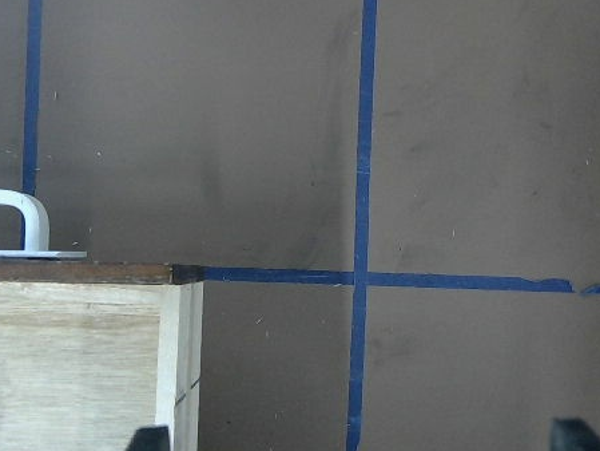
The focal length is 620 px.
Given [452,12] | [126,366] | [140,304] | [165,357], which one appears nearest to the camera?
[165,357]

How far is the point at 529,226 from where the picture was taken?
17.56 inches

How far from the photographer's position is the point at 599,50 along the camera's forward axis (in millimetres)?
438

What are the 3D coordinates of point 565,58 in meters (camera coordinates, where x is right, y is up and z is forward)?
(0.190, 0.120, 0.439)

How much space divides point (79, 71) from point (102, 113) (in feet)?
0.11

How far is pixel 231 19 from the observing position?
0.44m

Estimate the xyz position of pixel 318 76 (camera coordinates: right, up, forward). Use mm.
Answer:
(13, 107, 444)

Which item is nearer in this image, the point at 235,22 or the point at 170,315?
the point at 170,315

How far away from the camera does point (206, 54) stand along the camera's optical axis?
1.460 ft

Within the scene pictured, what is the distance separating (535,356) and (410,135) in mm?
184

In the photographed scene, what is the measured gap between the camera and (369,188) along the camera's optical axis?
0.45 meters

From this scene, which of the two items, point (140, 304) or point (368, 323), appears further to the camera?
point (368, 323)

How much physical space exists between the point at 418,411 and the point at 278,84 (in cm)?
25.8

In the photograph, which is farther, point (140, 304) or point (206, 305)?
point (206, 305)

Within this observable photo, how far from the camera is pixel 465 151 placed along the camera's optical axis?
44.4 cm

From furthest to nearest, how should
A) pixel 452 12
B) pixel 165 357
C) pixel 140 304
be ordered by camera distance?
pixel 452 12
pixel 140 304
pixel 165 357

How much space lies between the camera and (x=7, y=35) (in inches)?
17.64

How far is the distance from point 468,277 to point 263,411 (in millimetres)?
178

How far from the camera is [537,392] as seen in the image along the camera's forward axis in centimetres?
45.2

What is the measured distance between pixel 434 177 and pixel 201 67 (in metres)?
0.19

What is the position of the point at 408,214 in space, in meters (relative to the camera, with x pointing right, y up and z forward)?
(0.078, 0.008, 0.448)

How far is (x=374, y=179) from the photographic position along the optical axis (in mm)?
447

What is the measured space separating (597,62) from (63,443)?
0.43 m
